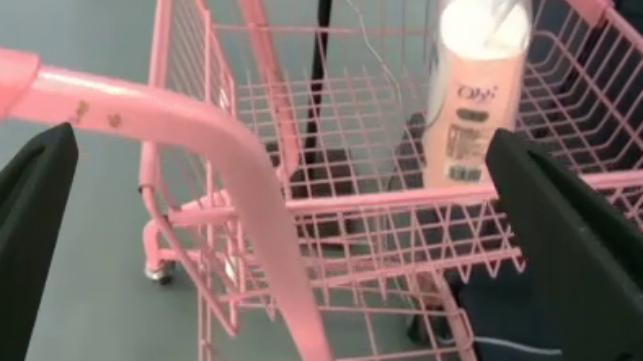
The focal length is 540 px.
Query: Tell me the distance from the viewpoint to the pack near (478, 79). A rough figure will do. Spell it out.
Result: Four hundred thirty-nine millimetres.
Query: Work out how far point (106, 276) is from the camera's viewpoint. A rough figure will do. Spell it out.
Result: One thousand eighty-three millimetres.
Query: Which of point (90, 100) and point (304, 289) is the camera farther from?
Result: Point (304, 289).
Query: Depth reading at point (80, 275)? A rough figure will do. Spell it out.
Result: One thousand seventy-two millimetres.
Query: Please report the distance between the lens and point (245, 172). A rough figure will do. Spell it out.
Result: Two hundred eighty millimetres.
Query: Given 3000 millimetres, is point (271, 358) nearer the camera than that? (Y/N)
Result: Y.
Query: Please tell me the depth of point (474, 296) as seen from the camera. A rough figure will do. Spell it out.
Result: One thousand thirty-two millimetres.
